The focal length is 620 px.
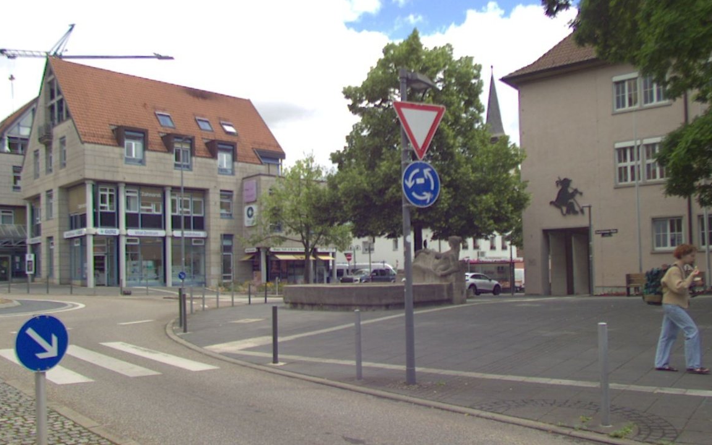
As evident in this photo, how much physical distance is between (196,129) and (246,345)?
40.0 m

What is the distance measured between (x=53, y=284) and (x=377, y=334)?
37189 millimetres

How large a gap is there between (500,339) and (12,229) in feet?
163

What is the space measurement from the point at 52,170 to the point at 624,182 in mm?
37583

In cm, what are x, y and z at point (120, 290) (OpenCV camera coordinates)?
(-1616, 454, 4133)

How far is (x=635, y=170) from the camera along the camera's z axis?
1218 inches

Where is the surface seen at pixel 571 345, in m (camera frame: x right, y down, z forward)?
(3.76, 2.10, 10.92)

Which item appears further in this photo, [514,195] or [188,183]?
[188,183]

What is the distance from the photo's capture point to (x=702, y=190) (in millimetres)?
20767

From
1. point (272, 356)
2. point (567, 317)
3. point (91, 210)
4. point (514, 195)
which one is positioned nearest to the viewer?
point (272, 356)

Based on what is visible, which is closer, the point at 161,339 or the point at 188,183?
the point at 161,339

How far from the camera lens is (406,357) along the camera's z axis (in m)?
10.4

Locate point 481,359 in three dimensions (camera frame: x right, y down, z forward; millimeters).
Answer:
(1993, 2124, 9878)

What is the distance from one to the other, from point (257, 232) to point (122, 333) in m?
31.4

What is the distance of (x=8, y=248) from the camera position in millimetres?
52299

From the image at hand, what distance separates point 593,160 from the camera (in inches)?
1262

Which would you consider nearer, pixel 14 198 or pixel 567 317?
pixel 567 317

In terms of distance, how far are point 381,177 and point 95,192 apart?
80.3ft

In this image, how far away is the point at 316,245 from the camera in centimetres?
4442

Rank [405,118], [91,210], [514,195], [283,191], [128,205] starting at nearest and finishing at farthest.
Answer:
1. [405,118]
2. [514,195]
3. [91,210]
4. [128,205]
5. [283,191]

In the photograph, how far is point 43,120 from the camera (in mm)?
45549

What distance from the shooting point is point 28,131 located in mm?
56014

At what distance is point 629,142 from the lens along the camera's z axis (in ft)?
102
